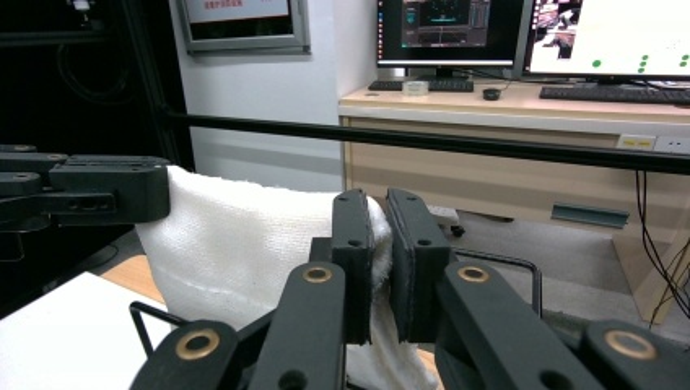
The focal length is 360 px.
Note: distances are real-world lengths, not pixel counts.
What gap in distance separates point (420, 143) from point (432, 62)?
76.7 cm

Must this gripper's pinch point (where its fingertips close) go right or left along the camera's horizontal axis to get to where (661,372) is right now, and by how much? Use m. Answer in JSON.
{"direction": "right", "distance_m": 0.033}

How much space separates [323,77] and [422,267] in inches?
54.67

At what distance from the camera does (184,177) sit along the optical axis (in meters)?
0.16

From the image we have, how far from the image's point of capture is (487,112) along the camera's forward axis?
1.18 meters

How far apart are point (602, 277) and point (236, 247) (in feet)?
5.87

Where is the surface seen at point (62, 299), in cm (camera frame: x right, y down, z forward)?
(-46.9, 17.6, 58.4)

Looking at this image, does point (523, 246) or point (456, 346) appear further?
point (523, 246)

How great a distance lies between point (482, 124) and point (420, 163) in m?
0.29

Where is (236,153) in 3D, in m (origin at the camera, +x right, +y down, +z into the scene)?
(-0.532, -0.203, 1.750)

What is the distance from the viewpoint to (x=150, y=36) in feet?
4.52

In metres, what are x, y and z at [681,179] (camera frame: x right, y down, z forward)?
(0.999, -0.045, 1.042)

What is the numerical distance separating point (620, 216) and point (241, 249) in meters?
1.41

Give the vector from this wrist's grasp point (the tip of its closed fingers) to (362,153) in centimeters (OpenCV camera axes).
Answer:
(6.7, -18.2, 140.0)

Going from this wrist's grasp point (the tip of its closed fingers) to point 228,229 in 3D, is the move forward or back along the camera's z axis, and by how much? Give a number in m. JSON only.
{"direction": "forward", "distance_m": 0.029}

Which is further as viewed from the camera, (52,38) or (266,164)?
(266,164)

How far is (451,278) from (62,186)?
14.8 centimetres

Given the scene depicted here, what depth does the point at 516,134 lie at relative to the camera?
46.13 inches

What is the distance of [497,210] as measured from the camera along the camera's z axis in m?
1.35

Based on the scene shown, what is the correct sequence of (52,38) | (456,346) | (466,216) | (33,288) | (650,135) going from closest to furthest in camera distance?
(456,346), (650,135), (52,38), (33,288), (466,216)

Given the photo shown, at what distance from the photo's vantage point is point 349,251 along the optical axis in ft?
0.25

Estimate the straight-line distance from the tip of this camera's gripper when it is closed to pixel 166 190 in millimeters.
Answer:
98

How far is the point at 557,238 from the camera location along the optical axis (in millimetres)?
1755

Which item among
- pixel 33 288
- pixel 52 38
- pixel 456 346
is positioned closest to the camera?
pixel 456 346

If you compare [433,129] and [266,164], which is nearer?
[433,129]

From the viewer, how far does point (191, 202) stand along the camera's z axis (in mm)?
153

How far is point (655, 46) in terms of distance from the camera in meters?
1.18
